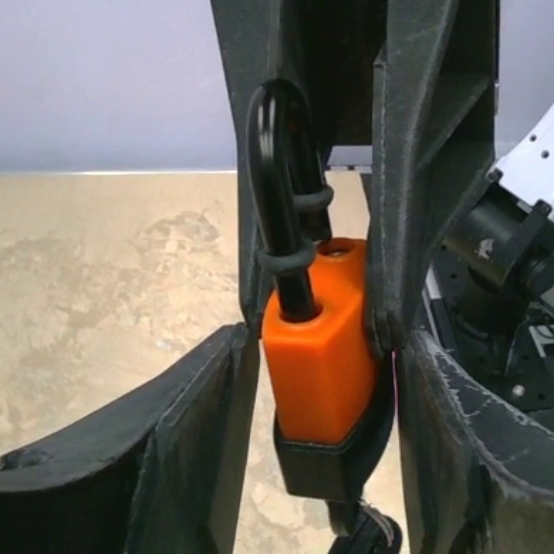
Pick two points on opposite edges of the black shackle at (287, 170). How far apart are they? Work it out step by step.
Actual size ≈ 4.4 cm
Endpoints: (276, 80), (307, 318)
Size in the image = √((307 − 276)² + (318 − 80)²) = 240 px
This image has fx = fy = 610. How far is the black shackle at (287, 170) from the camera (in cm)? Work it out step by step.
Depth = focal length × actual size / size in the image = 610 × 4.4 / 240 = 11.2 cm
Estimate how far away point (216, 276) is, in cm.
59.2
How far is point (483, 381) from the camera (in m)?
0.52
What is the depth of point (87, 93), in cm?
67.7
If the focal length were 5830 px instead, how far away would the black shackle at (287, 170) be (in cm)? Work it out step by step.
Depth = focal length × actual size / size in the image = 5830 × 4.4 / 240 = 106.9 cm
